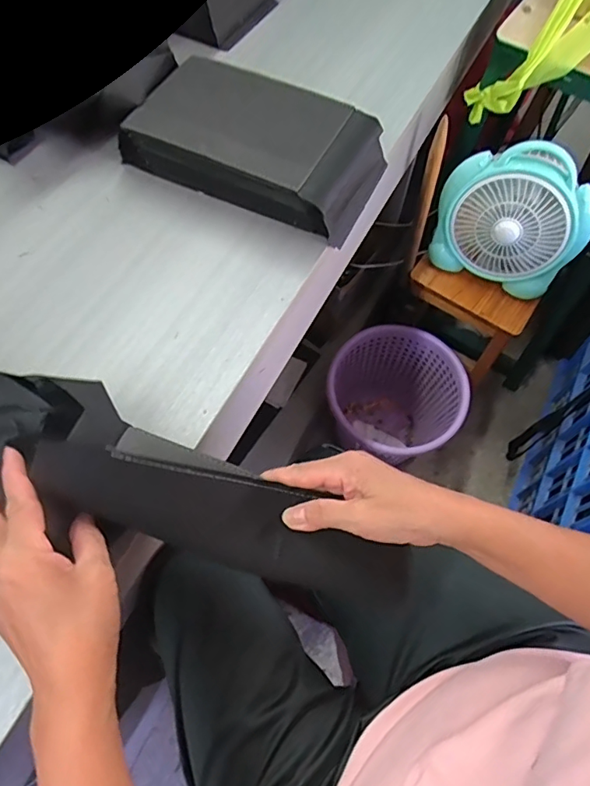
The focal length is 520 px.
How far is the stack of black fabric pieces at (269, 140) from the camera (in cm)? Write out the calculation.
Edge pixels: (146, 97), (374, 189)
Real size ≈ 29.1 cm
Apparent size = √((374 - 146)² + (189 - 97)²) = 246 px
Depth = focal length · real size / apparent size = 520 · 29.1 / 246 = 61.5 cm
